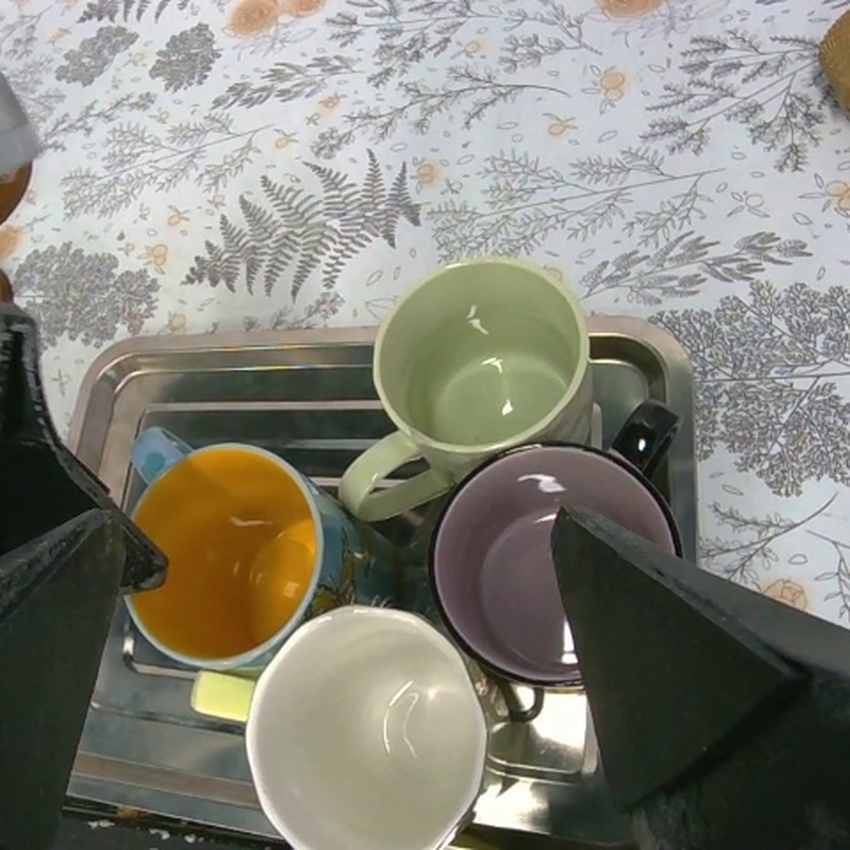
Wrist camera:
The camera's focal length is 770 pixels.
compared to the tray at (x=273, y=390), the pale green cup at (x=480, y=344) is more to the right in this shot.
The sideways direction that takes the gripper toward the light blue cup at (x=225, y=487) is left.
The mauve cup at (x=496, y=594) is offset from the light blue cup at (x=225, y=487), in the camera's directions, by 11cm to the right, 4cm down and 3cm back.
